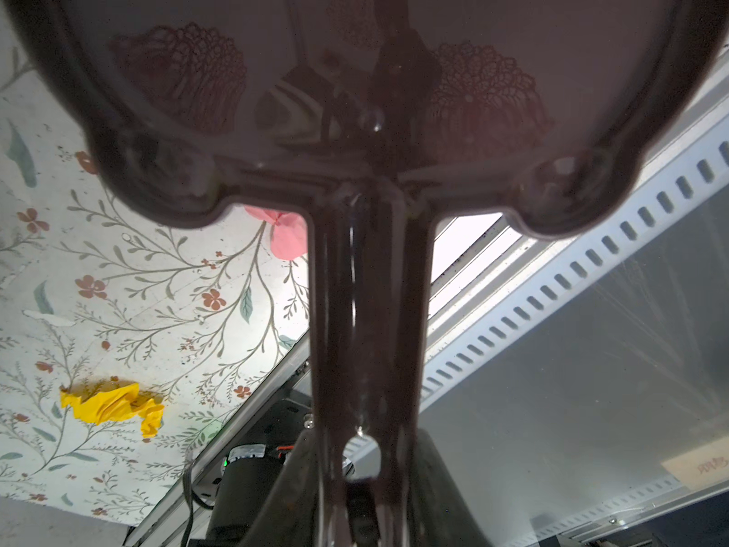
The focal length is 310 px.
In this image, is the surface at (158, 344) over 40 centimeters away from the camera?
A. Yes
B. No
B
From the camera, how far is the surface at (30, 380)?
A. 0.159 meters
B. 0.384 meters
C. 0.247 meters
C
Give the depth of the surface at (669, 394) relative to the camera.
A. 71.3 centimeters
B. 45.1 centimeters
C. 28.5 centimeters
C
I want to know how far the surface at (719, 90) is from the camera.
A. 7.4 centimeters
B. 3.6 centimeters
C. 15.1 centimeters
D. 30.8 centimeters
C
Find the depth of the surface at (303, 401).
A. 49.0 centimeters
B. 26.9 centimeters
B
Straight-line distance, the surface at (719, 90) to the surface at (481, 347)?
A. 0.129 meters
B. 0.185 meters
B
